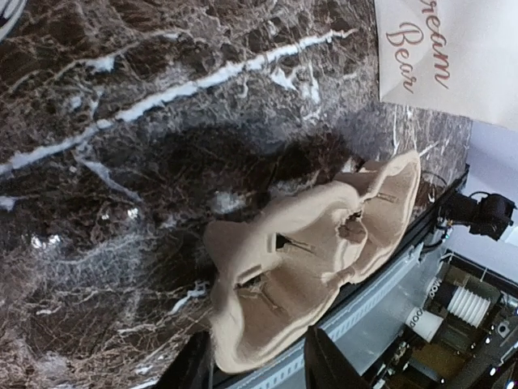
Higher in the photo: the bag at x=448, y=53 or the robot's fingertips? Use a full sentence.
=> In the photo, the bag at x=448, y=53 appears higher than the robot's fingertips.
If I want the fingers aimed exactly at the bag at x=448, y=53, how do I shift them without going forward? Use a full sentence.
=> Depth aside, aligning with the bag at x=448, y=53 needs a move of 139 millimetres right and 121 millimetres up.
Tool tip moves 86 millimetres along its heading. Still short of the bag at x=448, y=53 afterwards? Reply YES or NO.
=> YES
